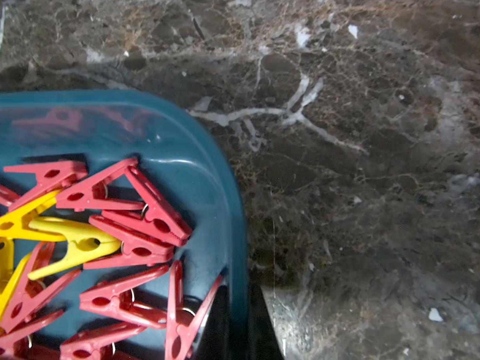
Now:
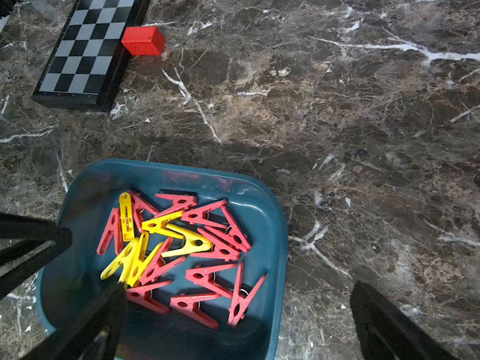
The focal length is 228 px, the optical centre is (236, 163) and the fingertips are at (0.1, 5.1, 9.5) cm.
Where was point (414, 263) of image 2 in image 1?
[468, 108]
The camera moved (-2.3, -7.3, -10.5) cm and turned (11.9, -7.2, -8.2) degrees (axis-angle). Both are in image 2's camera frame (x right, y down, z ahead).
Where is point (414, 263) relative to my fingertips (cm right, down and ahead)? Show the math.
Same point in image 1: (468, 108)
Lens distortion: small
Corrected for the turn = (468, 108) rotated by (-11.9, 7.2, 8.2) degrees = (534, 192)
Shift in x = 534 - 414 = 120 px
Pixels from centre = 534 - 236 = 298 px
Depth = (focal length * move right - pixels from centre * move ahead) / shift = (228 * (-2.3) - 298 * (-10.5)) / 120 = (-524.4 - (-3129)) / 120 = 2604.6 / 120 = 21.7 cm
Right of the camera ≈ 17.0 cm
Down from the camera ≈ 9.0 cm
From the fingertips = (right, down, depth) - fingertips = (17.0, 9.0, 21.7) - (0.1, 5.1, 9.5) = (16.9, 3.9, 12.2) cm
Is that point where the fingertips would close? no
